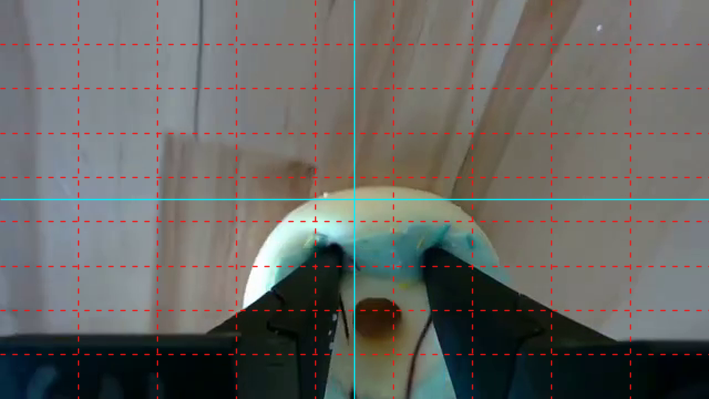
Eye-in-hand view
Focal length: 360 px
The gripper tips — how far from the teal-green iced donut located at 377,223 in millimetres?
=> roughly 21 mm
